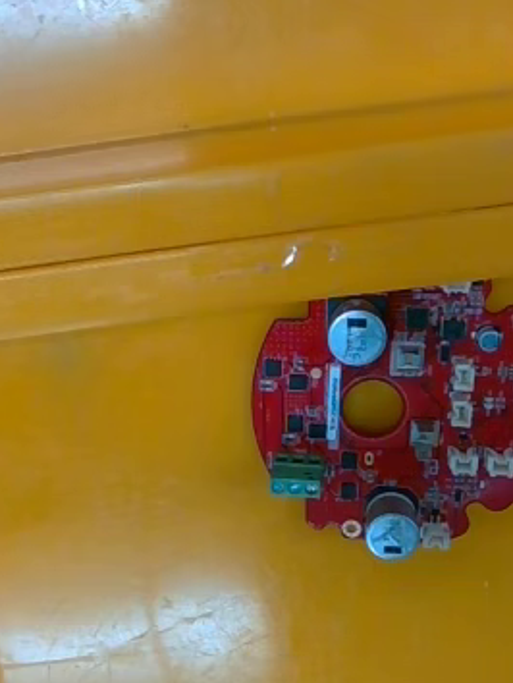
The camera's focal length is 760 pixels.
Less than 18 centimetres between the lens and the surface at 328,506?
No
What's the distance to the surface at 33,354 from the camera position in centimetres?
Roughly 23.3 centimetres
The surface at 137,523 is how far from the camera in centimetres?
Roughly 25.2 centimetres
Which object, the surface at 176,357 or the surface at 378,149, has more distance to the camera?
The surface at 176,357
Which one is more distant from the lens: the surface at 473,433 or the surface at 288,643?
The surface at 288,643
